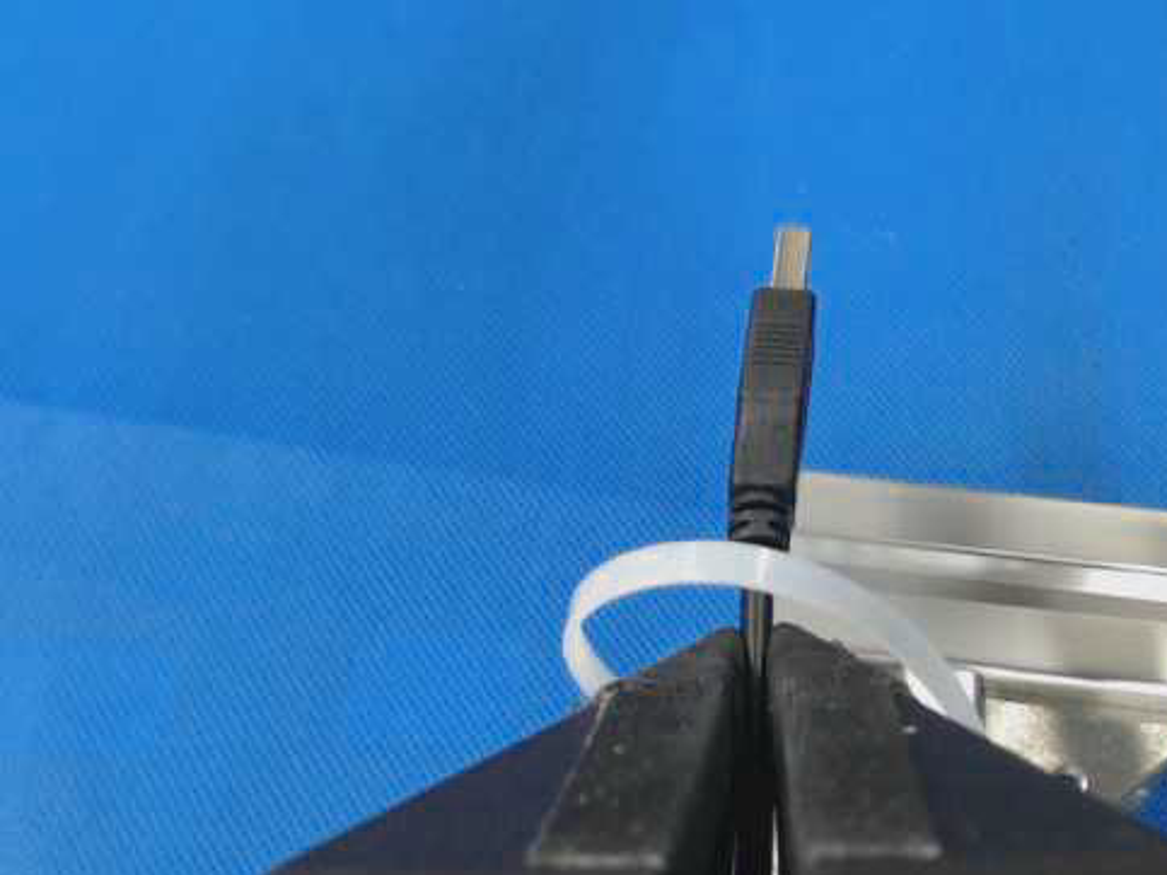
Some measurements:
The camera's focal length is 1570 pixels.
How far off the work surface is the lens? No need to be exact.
~212mm.

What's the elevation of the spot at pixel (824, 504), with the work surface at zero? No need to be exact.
~29mm.

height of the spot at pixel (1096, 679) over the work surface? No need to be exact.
~29mm.

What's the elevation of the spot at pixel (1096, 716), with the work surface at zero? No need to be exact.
~25mm.

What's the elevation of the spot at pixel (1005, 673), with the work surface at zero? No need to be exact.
~29mm.

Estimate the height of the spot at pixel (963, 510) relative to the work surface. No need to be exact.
~29mm.

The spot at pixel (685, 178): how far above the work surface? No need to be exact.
~0mm.

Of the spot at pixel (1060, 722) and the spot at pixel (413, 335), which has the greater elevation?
The spot at pixel (1060, 722).

